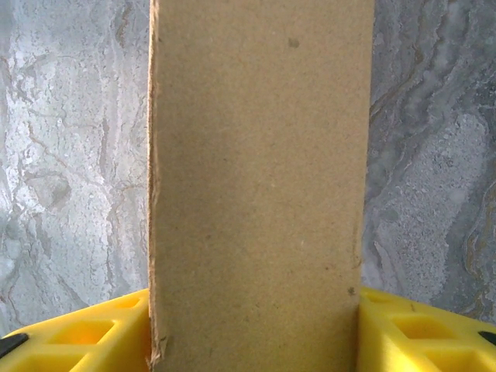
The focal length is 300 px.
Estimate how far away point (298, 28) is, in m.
0.068
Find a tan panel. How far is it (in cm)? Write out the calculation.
Pixel: (256, 155)
Edges: (149, 185), (364, 185)
Apparent size = 364 - 149 = 215 px
Real size ≈ 5.0 cm
Depth = focal length · real size / apparent size = 300 · 5.0 / 215 = 7.0 cm
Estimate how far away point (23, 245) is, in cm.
24.0
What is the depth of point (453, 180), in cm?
23.6
